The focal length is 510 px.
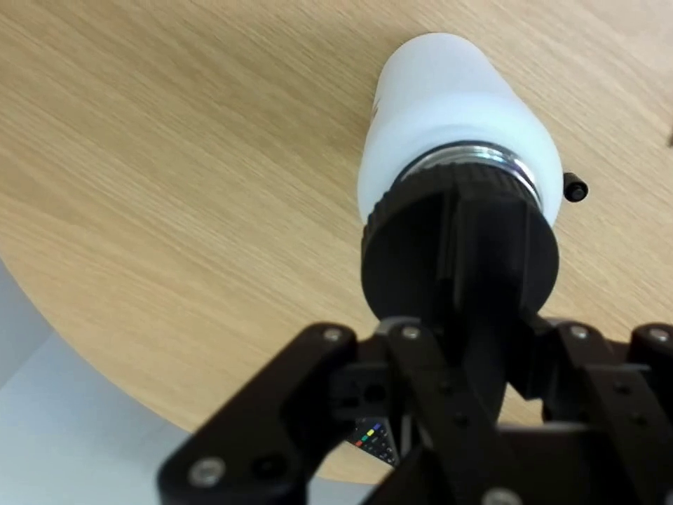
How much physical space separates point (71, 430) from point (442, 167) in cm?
96.4

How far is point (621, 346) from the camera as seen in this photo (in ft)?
0.39

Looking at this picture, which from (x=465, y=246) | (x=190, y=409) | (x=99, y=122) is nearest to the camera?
(x=465, y=246)

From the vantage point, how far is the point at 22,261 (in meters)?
0.52

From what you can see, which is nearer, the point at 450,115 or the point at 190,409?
the point at 450,115

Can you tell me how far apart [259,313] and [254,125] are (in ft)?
0.62

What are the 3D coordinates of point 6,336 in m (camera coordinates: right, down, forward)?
(-0.518, 0.132, 0.846)

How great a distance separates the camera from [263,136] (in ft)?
1.41

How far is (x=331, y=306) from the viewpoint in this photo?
50.4 cm

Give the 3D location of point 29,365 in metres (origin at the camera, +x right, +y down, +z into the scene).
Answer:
(-0.553, 0.204, 0.968)

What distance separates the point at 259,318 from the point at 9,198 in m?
0.25

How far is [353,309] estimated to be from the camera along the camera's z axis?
504 millimetres

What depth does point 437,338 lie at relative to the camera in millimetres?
125

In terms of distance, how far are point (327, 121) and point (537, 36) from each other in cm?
16.9

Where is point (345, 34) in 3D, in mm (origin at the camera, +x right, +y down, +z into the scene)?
(7, -162, 383)

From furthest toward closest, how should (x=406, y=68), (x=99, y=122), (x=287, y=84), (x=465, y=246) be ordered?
1. (x=99, y=122)
2. (x=287, y=84)
3. (x=406, y=68)
4. (x=465, y=246)

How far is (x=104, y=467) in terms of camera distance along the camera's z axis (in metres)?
0.91

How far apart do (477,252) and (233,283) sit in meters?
0.40

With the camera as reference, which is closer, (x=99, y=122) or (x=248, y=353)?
(x=99, y=122)

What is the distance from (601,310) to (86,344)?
52.3 centimetres

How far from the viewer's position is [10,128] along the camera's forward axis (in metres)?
0.45

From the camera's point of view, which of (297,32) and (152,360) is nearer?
(297,32)

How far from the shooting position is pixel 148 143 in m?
0.44
